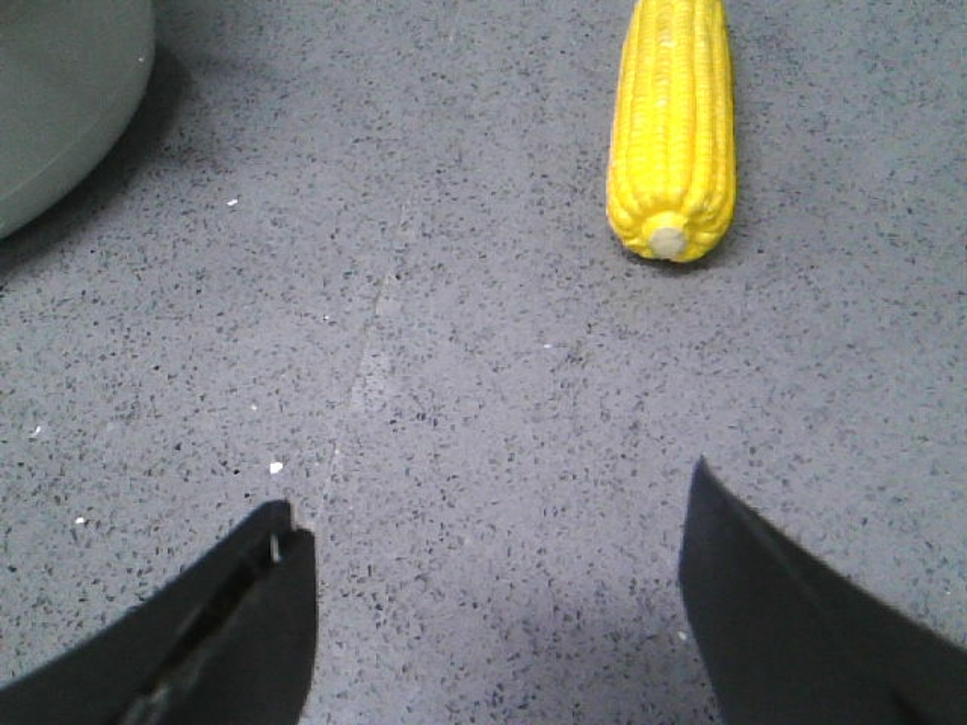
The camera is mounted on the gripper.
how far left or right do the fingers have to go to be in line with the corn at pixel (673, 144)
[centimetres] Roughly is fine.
7 centimetres to the right
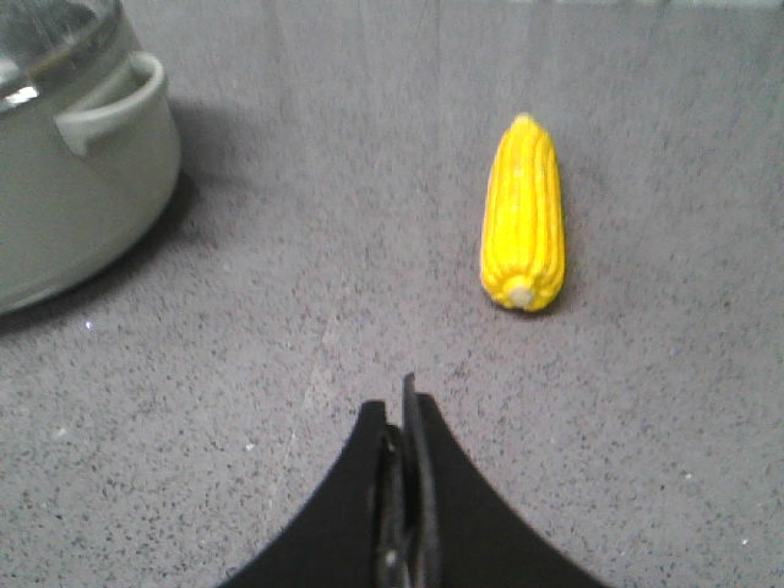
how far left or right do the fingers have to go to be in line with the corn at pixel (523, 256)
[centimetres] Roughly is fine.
7 centimetres to the right
